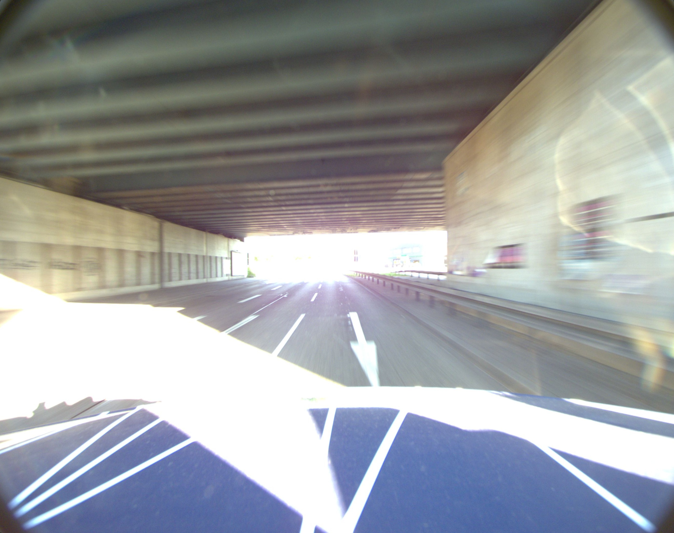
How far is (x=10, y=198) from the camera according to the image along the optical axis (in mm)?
8304

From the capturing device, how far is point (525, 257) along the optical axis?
4.29 m

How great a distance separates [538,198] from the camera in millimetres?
3968

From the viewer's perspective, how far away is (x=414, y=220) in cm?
1839

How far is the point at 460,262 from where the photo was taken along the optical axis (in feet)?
21.4

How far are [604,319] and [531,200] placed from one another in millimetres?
2131

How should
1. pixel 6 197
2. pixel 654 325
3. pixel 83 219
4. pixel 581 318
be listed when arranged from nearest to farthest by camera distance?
pixel 654 325 → pixel 581 318 → pixel 6 197 → pixel 83 219

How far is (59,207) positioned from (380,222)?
17706 millimetres

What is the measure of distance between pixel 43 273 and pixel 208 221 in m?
9.83

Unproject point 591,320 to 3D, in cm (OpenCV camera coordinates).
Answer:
(337, 68, 315)

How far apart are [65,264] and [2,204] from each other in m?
2.78

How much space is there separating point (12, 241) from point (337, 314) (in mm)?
11752

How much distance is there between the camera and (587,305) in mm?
3235

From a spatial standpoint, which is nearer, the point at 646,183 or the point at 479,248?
the point at 646,183

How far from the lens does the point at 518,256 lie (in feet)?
14.7

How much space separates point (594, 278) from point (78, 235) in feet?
54.7

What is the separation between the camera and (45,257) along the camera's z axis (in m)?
9.25

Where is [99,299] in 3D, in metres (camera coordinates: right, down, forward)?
(-11.44, 1.45, 11.36)

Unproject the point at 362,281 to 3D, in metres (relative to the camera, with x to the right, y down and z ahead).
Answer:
(2.15, 1.05, 20.84)

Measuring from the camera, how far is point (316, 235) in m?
26.8

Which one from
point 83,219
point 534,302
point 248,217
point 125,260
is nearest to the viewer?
point 534,302

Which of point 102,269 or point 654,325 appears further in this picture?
point 102,269

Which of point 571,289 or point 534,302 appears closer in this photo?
point 571,289
